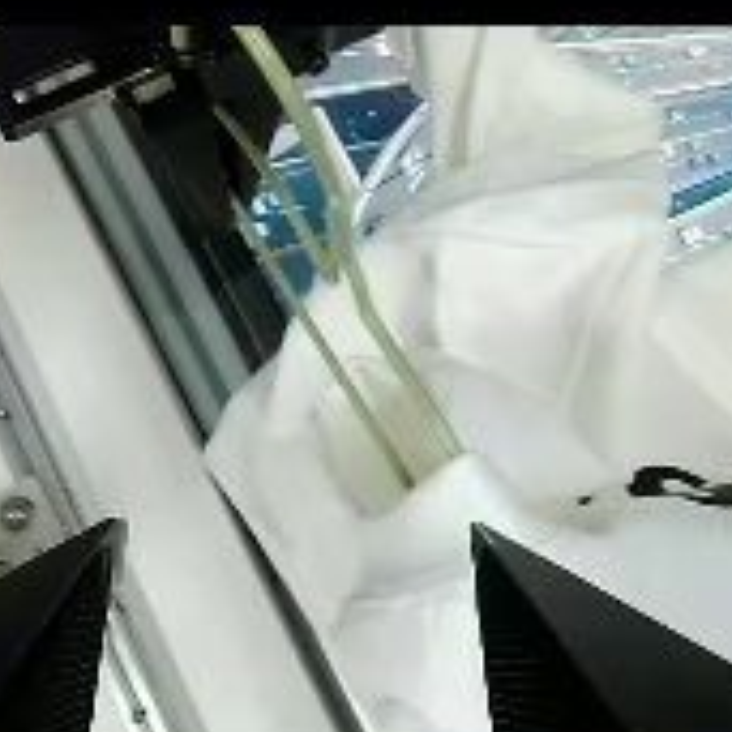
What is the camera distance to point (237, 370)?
20.94 inches

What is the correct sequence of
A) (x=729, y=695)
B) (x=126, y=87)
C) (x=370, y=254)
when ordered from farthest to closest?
(x=370, y=254) → (x=126, y=87) → (x=729, y=695)

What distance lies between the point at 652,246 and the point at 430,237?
0.097 meters

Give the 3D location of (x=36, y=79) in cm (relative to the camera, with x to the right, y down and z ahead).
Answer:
(-11.2, -9.7, 33.3)

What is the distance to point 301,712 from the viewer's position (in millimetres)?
494

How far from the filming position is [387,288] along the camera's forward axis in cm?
46.1

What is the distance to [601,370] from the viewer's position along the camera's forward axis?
1.522 feet

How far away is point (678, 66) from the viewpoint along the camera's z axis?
1.669ft

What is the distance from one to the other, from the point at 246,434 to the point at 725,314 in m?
0.237

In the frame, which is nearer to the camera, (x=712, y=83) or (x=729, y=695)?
(x=729, y=695)

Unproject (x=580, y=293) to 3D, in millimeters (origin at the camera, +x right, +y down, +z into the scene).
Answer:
(97, -33, 459)

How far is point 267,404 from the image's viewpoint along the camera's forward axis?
1.582 ft

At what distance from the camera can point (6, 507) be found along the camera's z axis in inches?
21.38

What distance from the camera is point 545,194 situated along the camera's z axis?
44.8 cm

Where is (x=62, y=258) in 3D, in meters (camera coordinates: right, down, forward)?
(-0.177, -0.063, 0.568)

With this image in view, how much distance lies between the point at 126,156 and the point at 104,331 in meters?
0.103

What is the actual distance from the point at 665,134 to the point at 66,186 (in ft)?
1.081

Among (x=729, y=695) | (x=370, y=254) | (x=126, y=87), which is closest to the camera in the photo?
(x=729, y=695)

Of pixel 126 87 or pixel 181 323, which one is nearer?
pixel 126 87

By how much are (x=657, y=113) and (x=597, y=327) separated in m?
0.113

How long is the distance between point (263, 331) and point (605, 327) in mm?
179

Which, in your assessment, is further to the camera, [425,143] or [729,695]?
[425,143]

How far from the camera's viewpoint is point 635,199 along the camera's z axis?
17.63 inches
